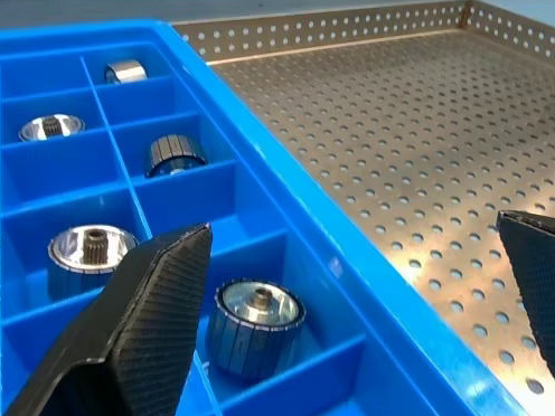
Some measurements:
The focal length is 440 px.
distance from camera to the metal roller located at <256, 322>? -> roughly 0.168 m
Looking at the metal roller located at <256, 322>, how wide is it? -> roughly 0.035 m
